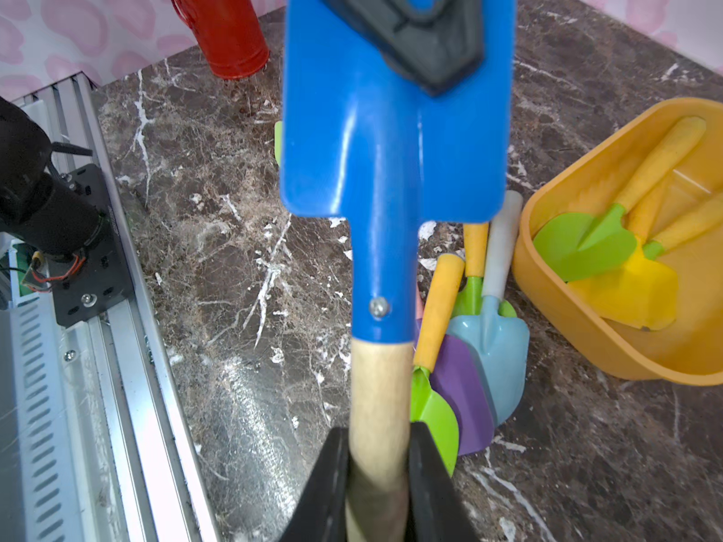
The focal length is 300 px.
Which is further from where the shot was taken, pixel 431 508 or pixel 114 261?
pixel 114 261

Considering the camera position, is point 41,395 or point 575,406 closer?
point 575,406

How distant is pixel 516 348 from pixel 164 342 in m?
0.31

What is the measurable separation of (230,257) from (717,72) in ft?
2.09

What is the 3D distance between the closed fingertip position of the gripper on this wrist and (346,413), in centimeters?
17.1

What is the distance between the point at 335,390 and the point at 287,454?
0.06 meters

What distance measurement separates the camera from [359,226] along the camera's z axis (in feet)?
0.28

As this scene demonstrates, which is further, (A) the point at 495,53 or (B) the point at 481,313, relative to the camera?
(B) the point at 481,313

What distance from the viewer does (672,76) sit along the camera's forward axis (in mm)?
376

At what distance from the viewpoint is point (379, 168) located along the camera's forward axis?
8.2 cm

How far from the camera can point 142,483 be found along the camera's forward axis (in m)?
0.25

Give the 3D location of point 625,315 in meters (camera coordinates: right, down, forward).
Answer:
(0.205, 0.032, 0.230)

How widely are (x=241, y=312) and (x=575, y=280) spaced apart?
0.30 meters

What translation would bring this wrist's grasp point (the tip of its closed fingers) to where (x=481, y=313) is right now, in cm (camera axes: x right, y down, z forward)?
(10.0, -1.7, 16.2)

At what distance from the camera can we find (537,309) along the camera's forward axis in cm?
26.2

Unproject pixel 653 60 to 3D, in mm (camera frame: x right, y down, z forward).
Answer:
(386, -260, 391)

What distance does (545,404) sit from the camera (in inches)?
9.51

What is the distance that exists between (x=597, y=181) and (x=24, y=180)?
50.8 centimetres

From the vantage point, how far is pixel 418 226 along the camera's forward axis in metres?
0.09

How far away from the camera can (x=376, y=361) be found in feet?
0.26

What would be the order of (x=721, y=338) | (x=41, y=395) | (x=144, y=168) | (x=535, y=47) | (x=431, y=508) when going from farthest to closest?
(x=535, y=47), (x=144, y=168), (x=41, y=395), (x=721, y=338), (x=431, y=508)

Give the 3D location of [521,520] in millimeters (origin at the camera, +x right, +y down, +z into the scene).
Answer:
(115, 167, 214)

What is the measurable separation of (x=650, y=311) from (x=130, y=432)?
43.4 cm

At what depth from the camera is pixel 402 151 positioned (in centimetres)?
8.2

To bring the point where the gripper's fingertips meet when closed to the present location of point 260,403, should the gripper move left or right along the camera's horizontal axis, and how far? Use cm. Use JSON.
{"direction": "left", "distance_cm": 9.0}

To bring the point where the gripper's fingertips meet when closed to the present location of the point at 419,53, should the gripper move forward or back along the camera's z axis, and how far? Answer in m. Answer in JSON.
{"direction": "back", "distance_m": 0.020}

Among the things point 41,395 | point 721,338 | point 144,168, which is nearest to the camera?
point 721,338
